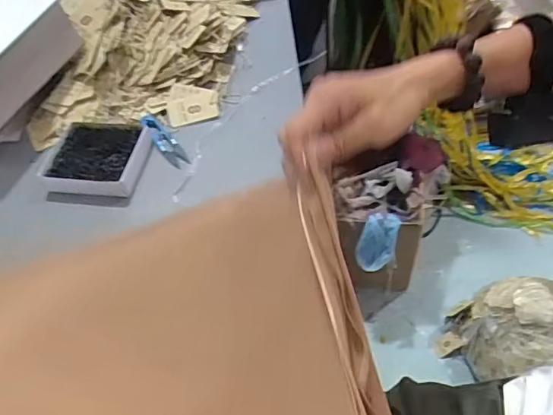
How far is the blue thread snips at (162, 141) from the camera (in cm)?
65.4
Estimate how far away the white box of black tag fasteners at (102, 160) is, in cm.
63.1
